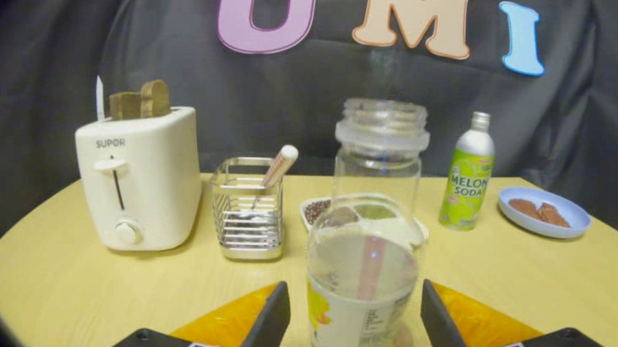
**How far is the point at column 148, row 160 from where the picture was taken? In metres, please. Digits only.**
0.267

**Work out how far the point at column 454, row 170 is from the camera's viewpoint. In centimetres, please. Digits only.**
34.9

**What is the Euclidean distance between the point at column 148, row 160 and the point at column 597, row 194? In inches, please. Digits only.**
48.9

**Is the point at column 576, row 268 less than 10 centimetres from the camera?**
Nope.

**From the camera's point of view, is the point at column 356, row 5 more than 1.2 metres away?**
Nope.

